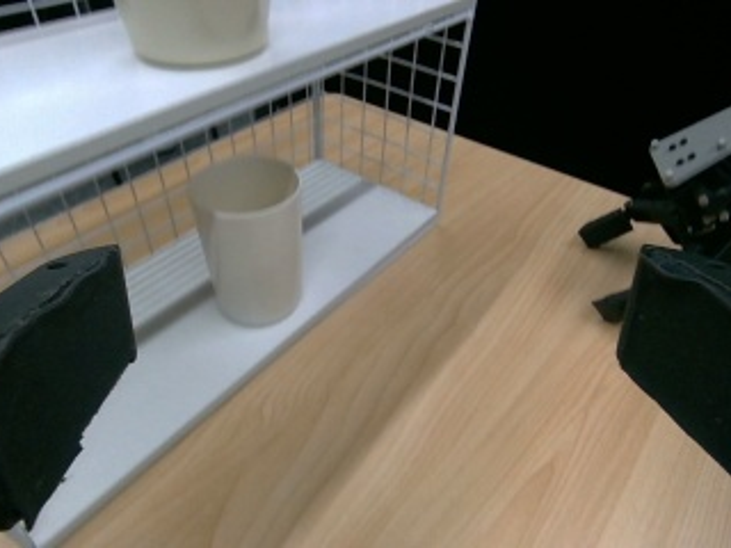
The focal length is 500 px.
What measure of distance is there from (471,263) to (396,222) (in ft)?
0.254

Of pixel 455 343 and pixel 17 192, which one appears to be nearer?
pixel 17 192

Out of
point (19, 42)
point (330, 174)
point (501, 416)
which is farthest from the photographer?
point (330, 174)

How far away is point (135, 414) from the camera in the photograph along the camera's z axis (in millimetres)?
301

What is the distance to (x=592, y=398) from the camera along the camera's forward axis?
0.347 meters

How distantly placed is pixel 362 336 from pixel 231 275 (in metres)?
0.112

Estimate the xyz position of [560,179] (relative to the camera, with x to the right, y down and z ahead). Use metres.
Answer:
(0.216, -0.105, 0.560)

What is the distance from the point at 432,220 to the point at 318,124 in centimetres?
16.5

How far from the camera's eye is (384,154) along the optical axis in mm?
583

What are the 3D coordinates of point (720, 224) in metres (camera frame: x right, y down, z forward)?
(0.247, -0.034, 0.356)

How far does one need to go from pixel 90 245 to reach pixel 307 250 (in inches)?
7.86

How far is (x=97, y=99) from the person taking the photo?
8.09 inches

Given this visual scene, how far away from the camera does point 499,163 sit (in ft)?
1.903

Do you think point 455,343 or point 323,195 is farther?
point 323,195

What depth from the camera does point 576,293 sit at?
0.425 metres

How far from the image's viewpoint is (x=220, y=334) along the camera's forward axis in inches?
13.81

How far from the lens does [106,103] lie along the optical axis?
0.662ft

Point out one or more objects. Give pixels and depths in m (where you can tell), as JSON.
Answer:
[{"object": "small beige handleless cup", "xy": [250, 238], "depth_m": 0.299}, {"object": "white wire rack", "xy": [394, 113]}]
